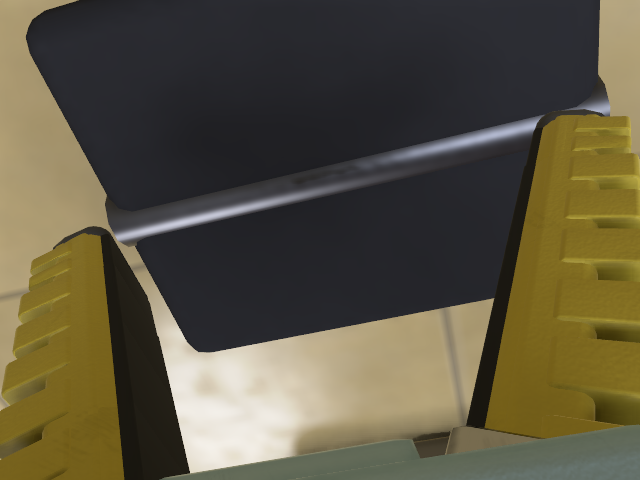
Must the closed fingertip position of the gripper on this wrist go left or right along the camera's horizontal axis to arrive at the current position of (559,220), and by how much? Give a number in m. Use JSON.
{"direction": "right", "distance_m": 0.040}

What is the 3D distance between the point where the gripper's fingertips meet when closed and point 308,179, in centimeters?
13.7

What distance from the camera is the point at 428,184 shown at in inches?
10.97

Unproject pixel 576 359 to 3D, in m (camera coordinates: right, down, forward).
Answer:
(0.031, 0.015, 0.066)

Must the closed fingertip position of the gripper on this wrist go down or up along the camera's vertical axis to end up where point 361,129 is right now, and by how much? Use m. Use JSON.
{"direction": "up", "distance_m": 0.049}

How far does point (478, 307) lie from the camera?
1.733ft

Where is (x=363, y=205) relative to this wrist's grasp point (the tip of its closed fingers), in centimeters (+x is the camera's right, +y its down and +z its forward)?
(2.3, -1.3, 14.5)

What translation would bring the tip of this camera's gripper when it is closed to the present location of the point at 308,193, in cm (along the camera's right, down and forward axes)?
(-0.6, -1.9, 13.9)

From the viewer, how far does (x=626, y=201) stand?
0.09 metres

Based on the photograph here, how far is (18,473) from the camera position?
0.247 ft

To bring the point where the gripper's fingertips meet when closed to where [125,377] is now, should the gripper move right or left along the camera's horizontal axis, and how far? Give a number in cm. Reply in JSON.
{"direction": "left", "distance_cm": 3.3}

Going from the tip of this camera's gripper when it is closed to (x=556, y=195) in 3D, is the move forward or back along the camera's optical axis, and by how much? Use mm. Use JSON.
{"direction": "back", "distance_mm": 45}

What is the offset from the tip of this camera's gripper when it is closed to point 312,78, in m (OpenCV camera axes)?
(-0.004, -0.069, 0.108)

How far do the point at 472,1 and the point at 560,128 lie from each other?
140 millimetres

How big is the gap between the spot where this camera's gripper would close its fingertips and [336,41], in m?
0.13

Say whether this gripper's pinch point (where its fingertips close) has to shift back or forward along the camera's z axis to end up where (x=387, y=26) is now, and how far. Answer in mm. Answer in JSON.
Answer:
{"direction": "forward", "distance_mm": 95}

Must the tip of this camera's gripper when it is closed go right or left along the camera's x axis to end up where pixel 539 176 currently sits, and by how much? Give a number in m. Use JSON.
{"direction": "right", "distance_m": 0.042}

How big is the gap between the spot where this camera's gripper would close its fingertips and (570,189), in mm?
63

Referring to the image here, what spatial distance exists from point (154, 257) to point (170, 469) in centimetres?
22.9

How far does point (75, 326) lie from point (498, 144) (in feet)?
0.72
